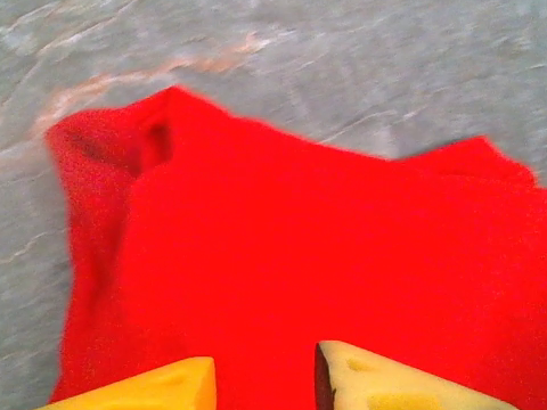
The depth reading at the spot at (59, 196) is 0.149 m.
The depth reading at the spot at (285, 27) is 0.171 m.
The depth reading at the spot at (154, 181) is 0.130 m.
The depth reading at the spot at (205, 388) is 0.080 m.
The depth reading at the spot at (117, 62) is 0.153 m.
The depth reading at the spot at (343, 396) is 0.070 m.
